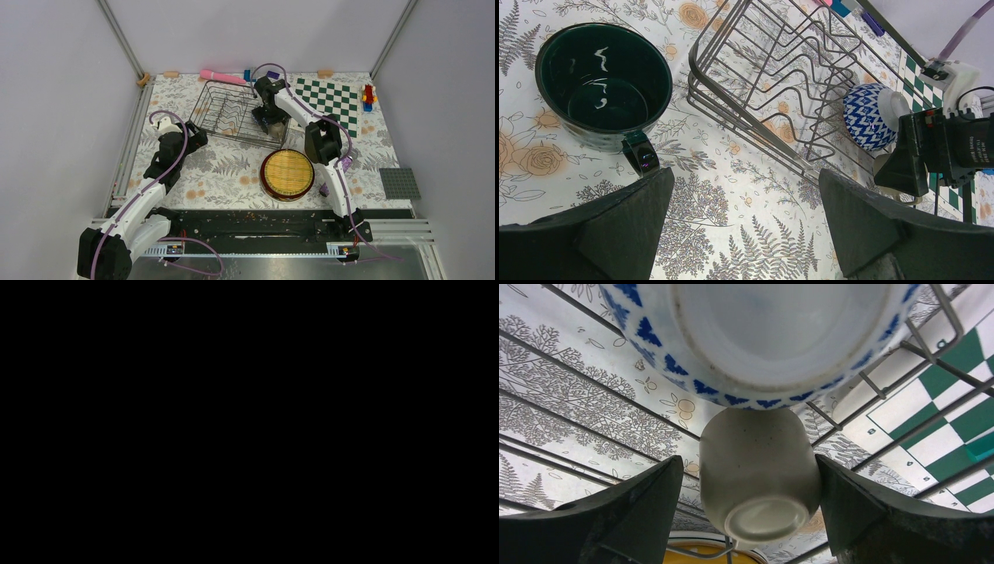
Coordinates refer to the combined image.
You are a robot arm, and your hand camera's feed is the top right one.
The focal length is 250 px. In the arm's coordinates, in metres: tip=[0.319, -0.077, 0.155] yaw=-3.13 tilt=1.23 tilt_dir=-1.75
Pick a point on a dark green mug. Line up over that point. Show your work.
Dark green mug: pixel (604, 81)
Spot straight below the gripper: (680, 195)
Offset right in the picture ≈ -0.091 m
Offset up in the picture ≈ 0.106 m
Picture right, in the arm's axes = (cos(yaw), sin(yaw)) = (cos(-3.13), sin(-3.13)) = (-1.000, -0.012)
Picture up, in the arm's axes = (-sin(yaw), cos(yaw)) = (0.012, -1.000)
Move = offset right · picture right + offset up · picture up = -0.091 · (-1.000, -0.012) + 0.106 · (0.012, -1.000) = (0.092, -0.105) m
New position = tip + move = (0.319, -0.077) + (0.092, -0.105) = (0.411, -0.182) m
Distance to move = √(0.092² + (-0.105)²) = 0.140 m
Already lined up (within 0.02 m)? 0.140 ≥ 0.02, so no
